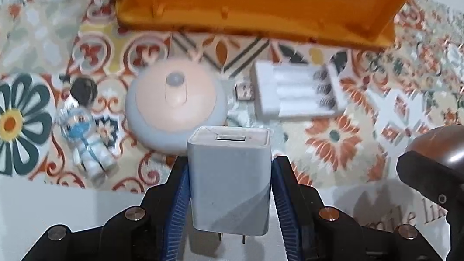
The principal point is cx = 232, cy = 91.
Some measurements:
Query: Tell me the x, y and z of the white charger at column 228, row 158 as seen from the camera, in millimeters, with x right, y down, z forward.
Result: (-1, 25, 105)
